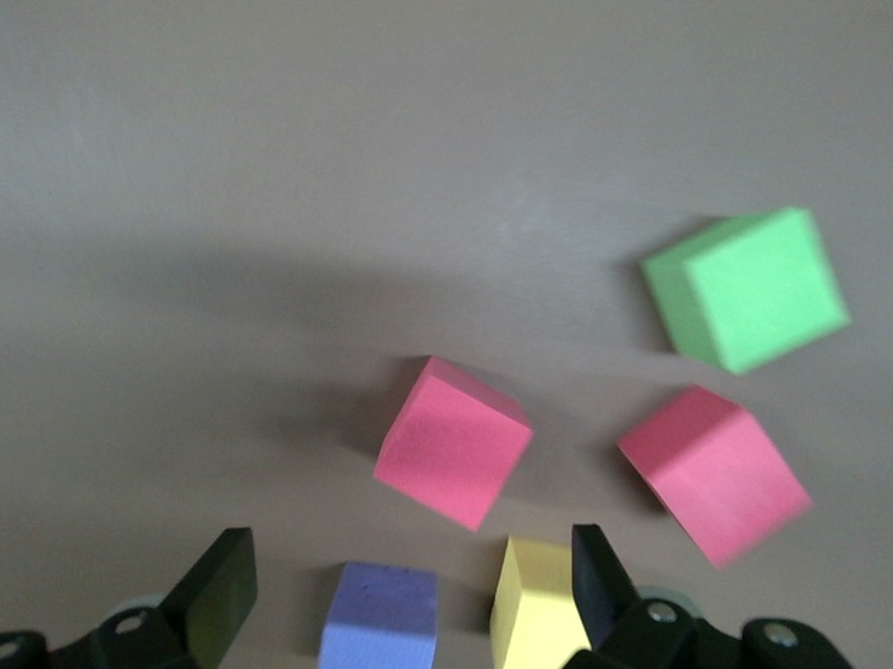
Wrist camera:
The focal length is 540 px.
Operator: Would you say the pink block at 702,452 is wider than 10 cm?
[1] Yes
[2] No
Robot: 2
Operator: Could you estimate how far the yellow block at 537,633 is from the camera?
[1] 27.3 cm
[2] 13.1 cm
[3] 56.8 cm
[4] 117.9 cm
Robot: 1
